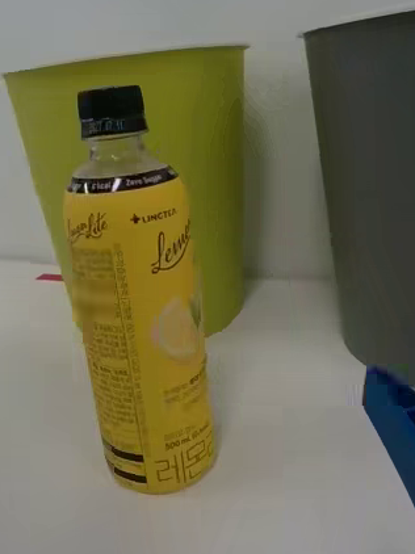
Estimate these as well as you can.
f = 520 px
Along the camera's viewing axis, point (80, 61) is 32.1 cm out.
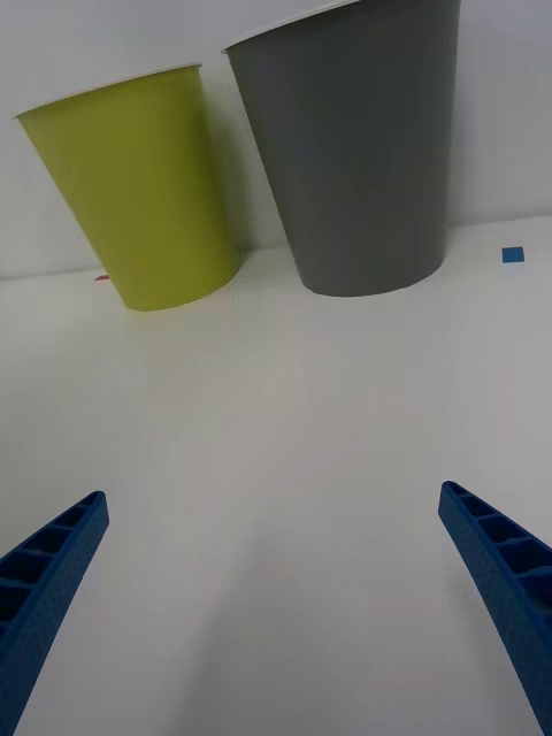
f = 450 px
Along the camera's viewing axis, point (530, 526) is 21.4 cm out.
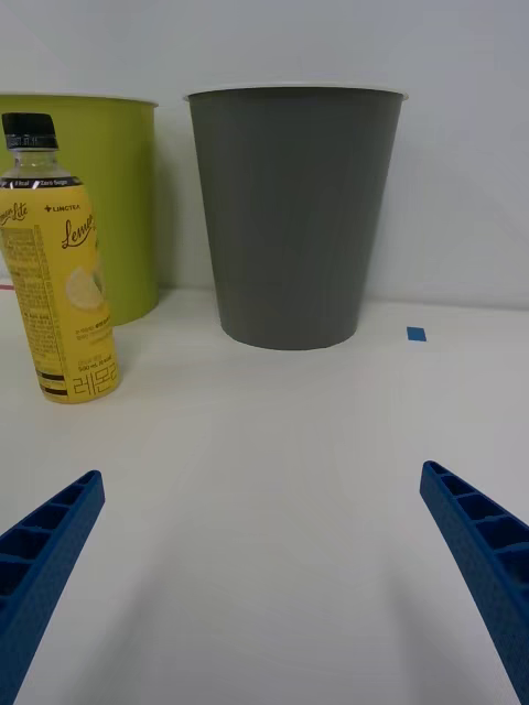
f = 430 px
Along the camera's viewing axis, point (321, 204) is 37.5 cm out.
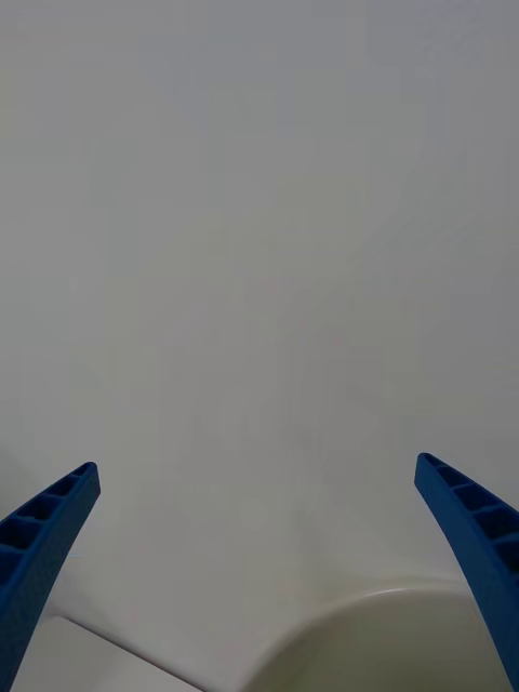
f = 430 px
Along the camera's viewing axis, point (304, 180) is 21.6 cm out.
